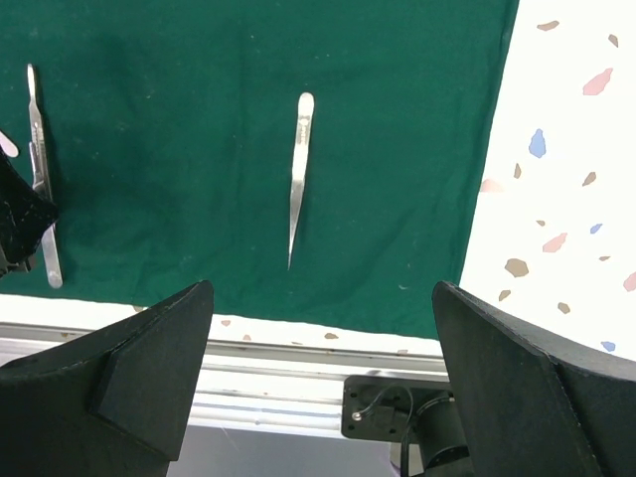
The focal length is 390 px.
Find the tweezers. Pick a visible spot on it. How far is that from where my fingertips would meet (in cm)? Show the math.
Where the fingertips would meet: pixel (322, 291), depth ~ 14.9 cm
Tweezers: pixel (299, 164), depth ~ 30.0 cm
Ahead = object depth - fingertip depth = 30.0 - 14.9 = 15.1 cm
Right of the fingertips ~ -1.9 cm
Down from the fingertips ~ -7.9 cm
Straight-line distance = sqrt(ahead**2 + right**2 + down**2) = sqrt(15.1**2 + (-1.9)**2 + (-7.9)**2) = 17.1 cm
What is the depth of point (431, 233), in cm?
31.2
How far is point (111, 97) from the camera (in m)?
0.29
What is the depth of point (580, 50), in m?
0.26
